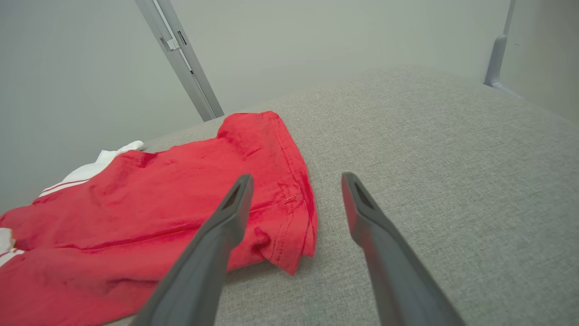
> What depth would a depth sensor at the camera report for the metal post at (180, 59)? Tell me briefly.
It's about 0.617 metres away.
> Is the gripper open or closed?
The gripper is open.
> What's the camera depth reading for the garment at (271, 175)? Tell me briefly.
I'd say 0.219 metres.
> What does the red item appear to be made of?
Fabric
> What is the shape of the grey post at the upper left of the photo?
Long, straight and narrow
